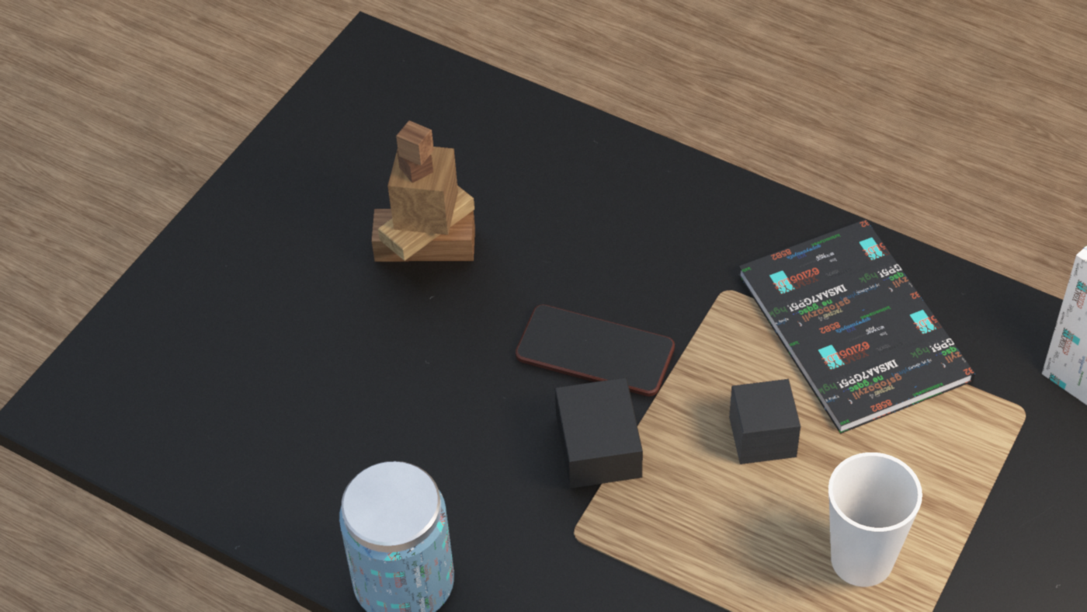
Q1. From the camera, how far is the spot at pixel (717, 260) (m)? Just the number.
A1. 1.96

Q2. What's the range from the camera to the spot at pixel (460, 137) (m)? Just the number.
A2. 2.07

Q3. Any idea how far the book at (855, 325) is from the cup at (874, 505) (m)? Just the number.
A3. 0.22

